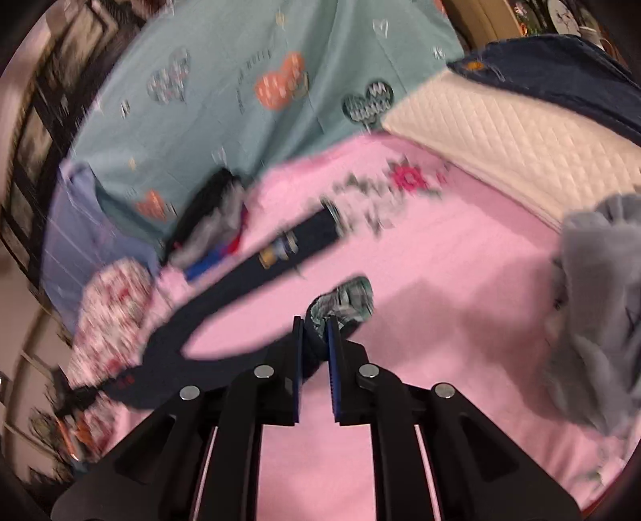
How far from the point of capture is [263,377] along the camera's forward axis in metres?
0.074

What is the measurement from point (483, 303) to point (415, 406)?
202mm

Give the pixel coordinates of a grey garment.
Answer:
(597, 305)

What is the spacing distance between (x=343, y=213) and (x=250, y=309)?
0.789 ft

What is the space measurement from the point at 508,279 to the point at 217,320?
498mm

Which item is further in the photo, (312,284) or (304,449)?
(312,284)

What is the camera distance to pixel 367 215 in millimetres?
397

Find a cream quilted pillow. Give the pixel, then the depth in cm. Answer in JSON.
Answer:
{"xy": [513, 140], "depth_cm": 20.9}

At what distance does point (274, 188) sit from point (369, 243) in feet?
1.173

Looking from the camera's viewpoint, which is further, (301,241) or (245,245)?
(245,245)

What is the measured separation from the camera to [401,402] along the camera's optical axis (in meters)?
0.062

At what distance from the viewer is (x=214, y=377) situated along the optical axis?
0.362 metres

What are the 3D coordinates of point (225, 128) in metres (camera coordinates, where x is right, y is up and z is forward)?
(-0.242, 0.352, 0.556)

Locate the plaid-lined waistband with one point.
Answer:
(345,299)

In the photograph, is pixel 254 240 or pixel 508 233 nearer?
pixel 508 233

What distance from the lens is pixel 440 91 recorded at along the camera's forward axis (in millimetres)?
321

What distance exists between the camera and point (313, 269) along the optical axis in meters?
0.391

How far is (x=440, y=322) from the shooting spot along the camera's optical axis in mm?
228

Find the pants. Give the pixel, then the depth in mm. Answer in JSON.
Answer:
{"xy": [248, 276], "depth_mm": 467}

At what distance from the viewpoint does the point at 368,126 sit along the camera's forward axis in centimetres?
52.8

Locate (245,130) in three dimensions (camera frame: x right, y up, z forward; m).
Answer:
(-0.186, 0.342, 0.561)
